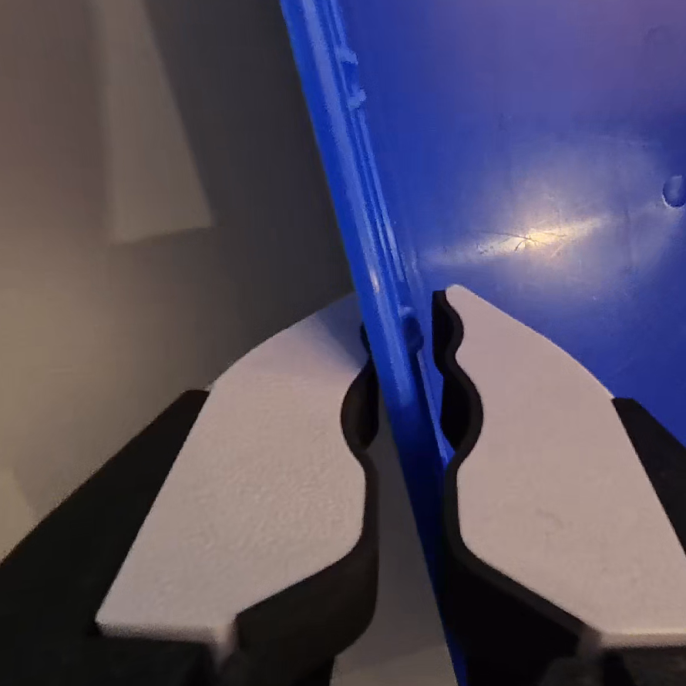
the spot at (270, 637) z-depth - 2.6 in
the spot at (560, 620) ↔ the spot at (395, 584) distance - 6.8 in
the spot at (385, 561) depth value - 8.7 in
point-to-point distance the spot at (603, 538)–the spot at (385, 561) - 6.4 in
